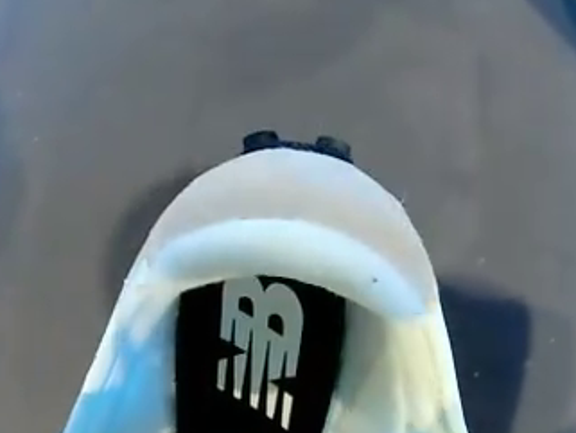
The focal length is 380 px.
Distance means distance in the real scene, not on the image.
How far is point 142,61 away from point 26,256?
0.394 ft

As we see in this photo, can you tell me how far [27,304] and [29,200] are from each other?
0.06 metres

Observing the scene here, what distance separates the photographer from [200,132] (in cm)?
17.7

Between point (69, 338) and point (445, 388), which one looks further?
point (69, 338)

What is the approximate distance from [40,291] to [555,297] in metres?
0.28

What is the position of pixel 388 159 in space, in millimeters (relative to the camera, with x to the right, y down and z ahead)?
(48, -29, 178)

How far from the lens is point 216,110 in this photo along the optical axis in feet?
0.59

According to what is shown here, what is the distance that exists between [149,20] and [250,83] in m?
0.07

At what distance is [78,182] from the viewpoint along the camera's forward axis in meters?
0.17

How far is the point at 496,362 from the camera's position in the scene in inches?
6.52

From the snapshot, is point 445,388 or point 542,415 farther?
point 542,415

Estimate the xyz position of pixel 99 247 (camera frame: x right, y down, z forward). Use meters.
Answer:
(-0.091, 0.011, 0.169)

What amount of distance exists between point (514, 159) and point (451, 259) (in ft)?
0.23

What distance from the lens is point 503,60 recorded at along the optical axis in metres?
0.19

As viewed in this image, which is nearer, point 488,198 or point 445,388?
point 445,388

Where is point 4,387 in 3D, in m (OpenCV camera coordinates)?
(-0.163, 0.087, 0.156)

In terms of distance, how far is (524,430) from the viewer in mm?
160

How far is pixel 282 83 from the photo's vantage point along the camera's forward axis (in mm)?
182

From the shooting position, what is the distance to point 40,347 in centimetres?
16.0

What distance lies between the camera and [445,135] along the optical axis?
0.594ft

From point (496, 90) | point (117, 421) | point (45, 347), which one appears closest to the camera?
point (117, 421)

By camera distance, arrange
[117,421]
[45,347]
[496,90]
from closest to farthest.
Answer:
[117,421] < [45,347] < [496,90]

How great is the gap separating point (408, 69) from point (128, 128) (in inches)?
5.73
